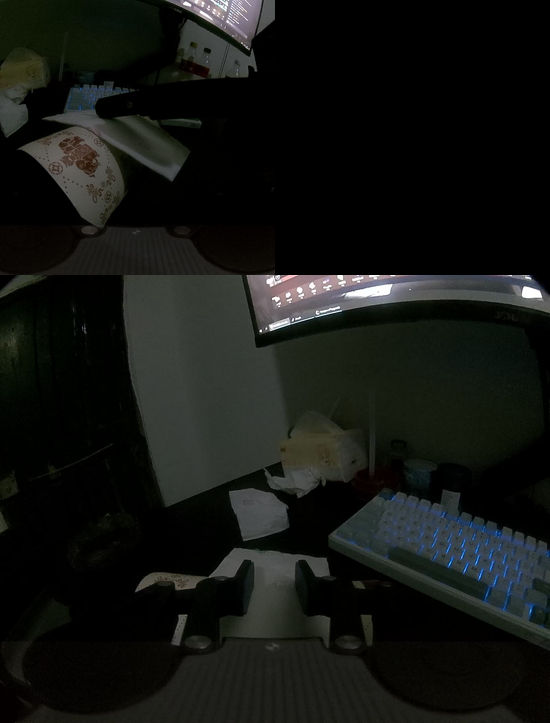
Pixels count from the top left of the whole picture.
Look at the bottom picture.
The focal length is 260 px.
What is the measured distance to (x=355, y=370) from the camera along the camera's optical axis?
1.527 feet

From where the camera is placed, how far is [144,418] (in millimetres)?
914

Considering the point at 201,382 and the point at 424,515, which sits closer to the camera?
the point at 424,515

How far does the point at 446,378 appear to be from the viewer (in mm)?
328

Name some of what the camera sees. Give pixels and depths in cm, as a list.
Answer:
- backlit keyboard (446,546): 22.7 cm
- tissue box (319,454): 42.5 cm
- flat tissue (260,516): 35.0 cm
- monitor (378,302): 16.2 cm

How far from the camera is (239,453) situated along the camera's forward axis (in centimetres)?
88.4

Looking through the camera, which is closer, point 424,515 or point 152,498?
point 424,515

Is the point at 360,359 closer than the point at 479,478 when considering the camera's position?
No

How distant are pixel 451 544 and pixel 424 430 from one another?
27.6cm

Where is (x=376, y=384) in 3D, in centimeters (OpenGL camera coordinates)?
(20.1, 25.7, -44.7)

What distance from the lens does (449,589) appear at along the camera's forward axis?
7.49 inches

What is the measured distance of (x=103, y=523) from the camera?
35.4cm

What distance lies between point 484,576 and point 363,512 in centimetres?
17.4

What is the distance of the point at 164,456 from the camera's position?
1003 mm

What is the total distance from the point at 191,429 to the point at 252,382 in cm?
41.8

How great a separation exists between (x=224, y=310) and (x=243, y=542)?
2.501 ft

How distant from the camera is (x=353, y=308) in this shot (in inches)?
7.22

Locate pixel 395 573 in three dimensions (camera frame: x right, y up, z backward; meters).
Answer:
(0.118, -0.062, -0.232)
